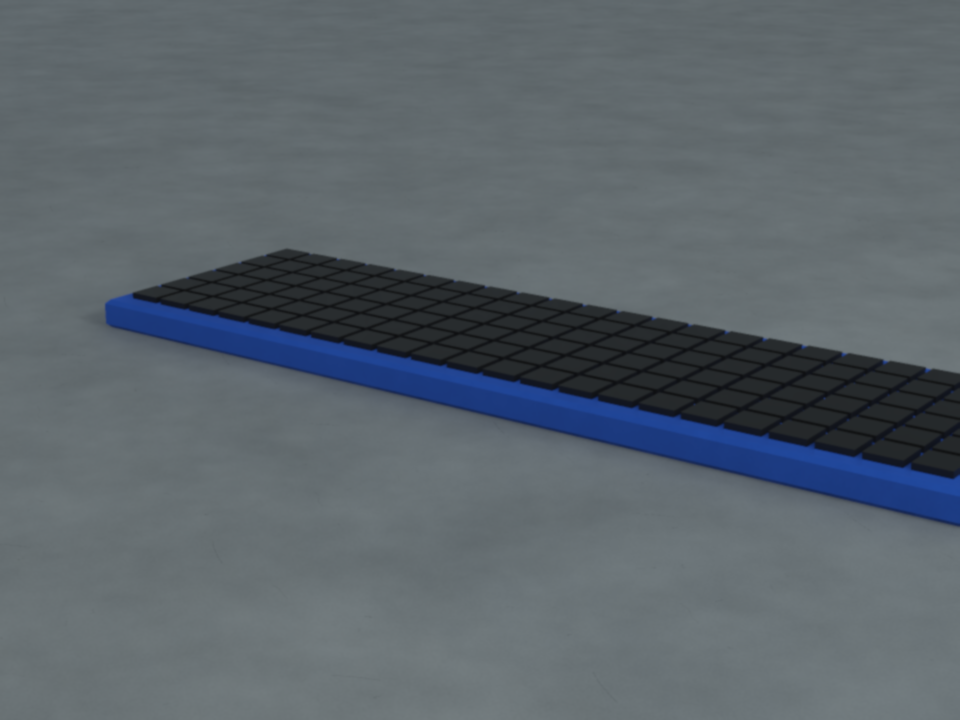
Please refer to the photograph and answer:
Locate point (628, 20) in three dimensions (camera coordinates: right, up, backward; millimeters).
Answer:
(173, 395, -2100)

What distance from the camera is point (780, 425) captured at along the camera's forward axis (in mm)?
685

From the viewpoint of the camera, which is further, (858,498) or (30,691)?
(858,498)

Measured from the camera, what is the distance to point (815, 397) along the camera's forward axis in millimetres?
717

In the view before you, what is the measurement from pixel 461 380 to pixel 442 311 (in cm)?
9.3

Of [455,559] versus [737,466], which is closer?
[455,559]

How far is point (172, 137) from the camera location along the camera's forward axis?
1.37 metres

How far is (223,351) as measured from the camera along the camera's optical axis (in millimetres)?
830

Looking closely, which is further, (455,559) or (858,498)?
(858,498)

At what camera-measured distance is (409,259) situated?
1.00 m

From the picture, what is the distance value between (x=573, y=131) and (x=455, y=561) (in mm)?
829

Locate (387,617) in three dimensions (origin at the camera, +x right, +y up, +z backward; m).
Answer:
(-0.029, -0.080, -0.563)

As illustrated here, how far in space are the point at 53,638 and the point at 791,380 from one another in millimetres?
330

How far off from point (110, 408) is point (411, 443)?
0.14 m

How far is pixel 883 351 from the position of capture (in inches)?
32.89

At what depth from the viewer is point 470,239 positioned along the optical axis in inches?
41.32

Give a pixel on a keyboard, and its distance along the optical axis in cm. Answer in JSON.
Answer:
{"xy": [584, 373], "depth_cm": 75.3}

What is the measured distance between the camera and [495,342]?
0.79 metres
